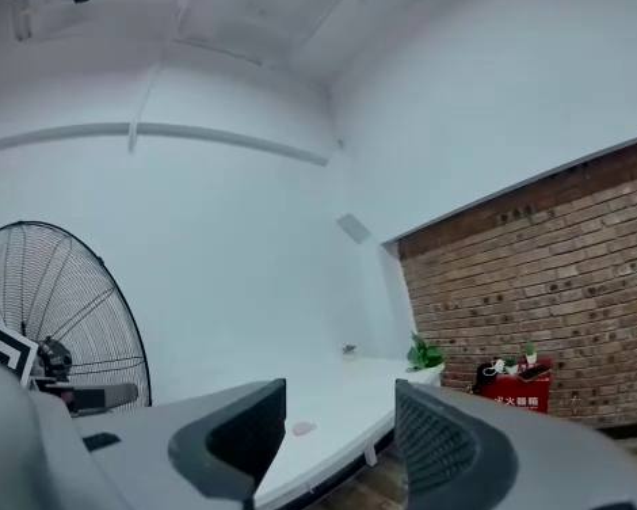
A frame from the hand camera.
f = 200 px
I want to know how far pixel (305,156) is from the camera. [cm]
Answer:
140.4 cm
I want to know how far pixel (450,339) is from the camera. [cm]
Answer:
104.7 cm
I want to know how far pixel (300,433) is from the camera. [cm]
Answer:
42.4 cm
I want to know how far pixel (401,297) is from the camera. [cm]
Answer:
128.8 cm
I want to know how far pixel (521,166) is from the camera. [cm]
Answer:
66.1 cm
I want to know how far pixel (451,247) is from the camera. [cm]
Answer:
107.5 cm
